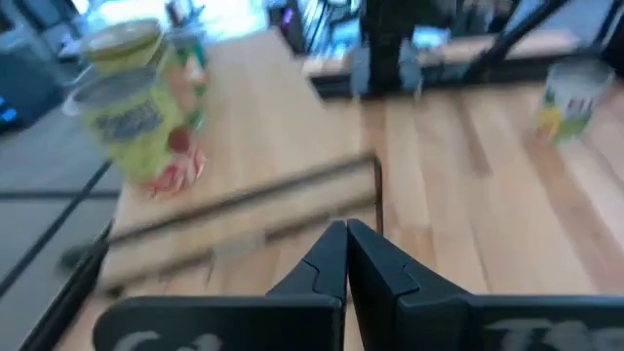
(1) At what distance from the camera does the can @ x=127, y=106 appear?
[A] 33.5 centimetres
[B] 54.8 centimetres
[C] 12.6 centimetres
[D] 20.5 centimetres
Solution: D
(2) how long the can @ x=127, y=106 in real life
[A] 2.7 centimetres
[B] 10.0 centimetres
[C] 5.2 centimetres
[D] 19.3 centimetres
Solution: B
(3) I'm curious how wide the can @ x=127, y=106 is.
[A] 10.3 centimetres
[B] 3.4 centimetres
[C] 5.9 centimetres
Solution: C
